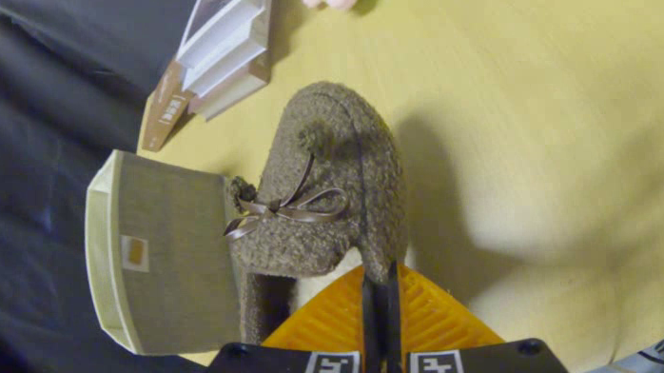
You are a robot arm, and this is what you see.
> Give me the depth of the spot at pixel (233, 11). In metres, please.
0.356 metres
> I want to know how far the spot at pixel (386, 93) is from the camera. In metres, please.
0.313 metres
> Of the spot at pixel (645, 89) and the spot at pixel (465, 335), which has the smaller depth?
The spot at pixel (465, 335)
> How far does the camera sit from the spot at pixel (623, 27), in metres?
0.158 metres
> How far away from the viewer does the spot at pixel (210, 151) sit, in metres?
0.498 metres
